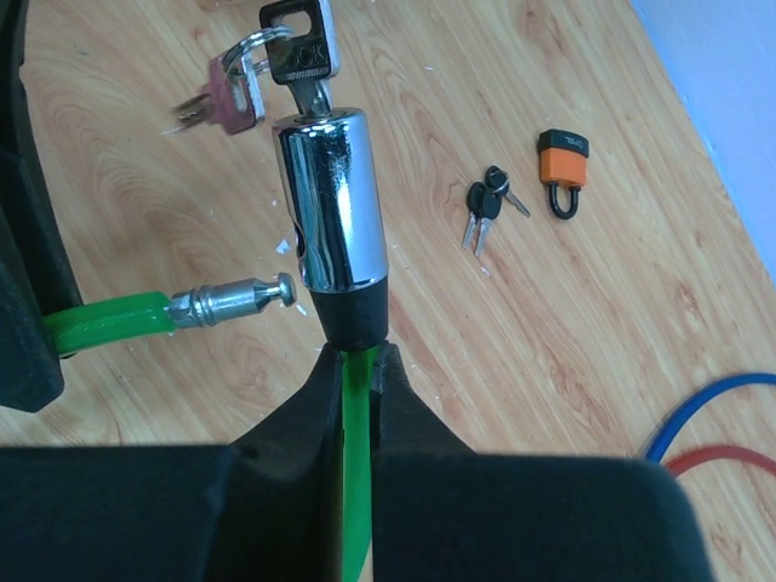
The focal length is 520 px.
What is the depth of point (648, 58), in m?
0.548
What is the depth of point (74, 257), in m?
0.276
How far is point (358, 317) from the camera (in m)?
0.127
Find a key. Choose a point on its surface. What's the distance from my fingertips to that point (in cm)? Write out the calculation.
Where the fingertips would meet: pixel (366, 356), depth: about 14.9 cm
Key: pixel (492, 199), depth: about 40.4 cm
Forward = object depth - fingertip depth = 40.4 - 14.9 = 25.5 cm
Right of the fingertips: about 8.8 cm
Down from the fingertips: about -8.8 cm
Distance = sqrt(forward^2 + right^2 + down^2) = sqrt(25.5^2 + 8.8^2 + (-8.8)^2) = 28.4 cm
